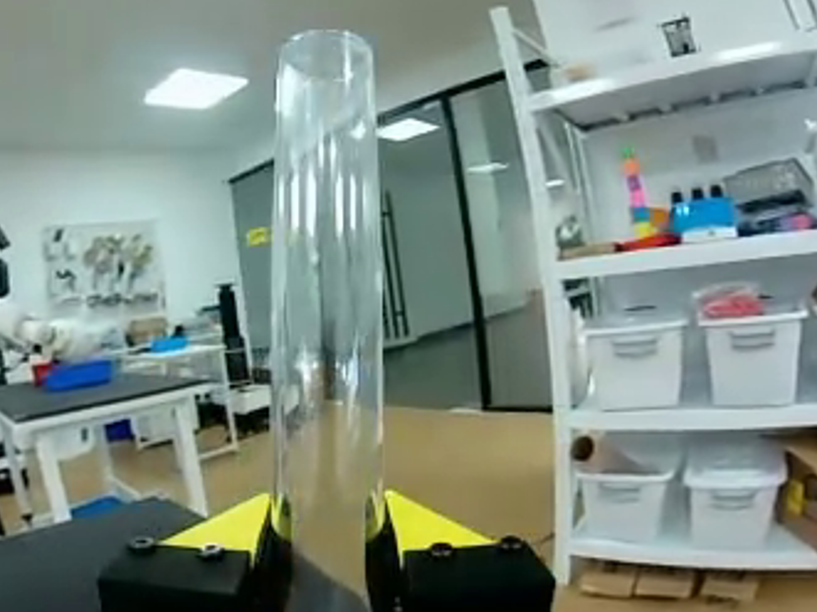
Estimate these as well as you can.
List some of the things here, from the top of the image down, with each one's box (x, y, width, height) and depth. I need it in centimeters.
1. colorful block stack: [622, 151, 35, 88]; 121.5 cm
2. white plastic bin: [699, 306, 108, 101]; 94.0 cm
3. white plastic bin: [585, 311, 101, 99]; 116.3 cm
4. cardboard box: [126, 316, 44, 29]; 435.3 cm
5. white plastic bin: [575, 434, 109, 109]; 122.3 cm
6. white plastic bin: [684, 437, 101, 113]; 97.7 cm

